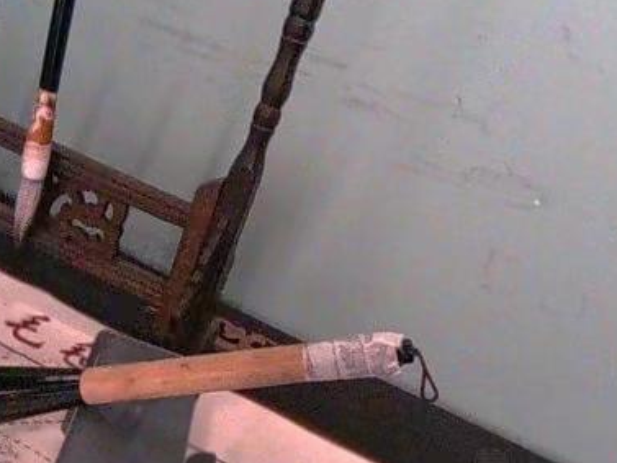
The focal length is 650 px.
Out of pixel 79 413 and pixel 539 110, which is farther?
pixel 539 110

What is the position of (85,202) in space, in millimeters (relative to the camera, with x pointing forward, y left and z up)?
(337, 116, 15)

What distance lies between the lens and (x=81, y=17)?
17.21 inches

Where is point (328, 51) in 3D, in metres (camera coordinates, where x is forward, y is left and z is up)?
(0.396, -0.012, 0.108)

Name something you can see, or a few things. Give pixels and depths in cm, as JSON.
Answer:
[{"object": "brush", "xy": [192, 372], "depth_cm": 21.9}]

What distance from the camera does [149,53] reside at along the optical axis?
0.430 metres

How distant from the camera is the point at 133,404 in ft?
0.805

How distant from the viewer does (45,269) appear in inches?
16.24

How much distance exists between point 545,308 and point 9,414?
0.312m

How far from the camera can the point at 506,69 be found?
1.211ft

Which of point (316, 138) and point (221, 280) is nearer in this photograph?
point (221, 280)

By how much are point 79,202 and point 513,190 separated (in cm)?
24.7

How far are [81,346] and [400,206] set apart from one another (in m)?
0.209

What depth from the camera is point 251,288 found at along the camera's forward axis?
1.512ft

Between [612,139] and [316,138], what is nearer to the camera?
[612,139]

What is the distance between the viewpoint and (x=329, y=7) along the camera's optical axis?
388 mm

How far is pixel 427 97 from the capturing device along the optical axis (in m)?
0.387

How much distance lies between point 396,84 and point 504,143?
0.073 m
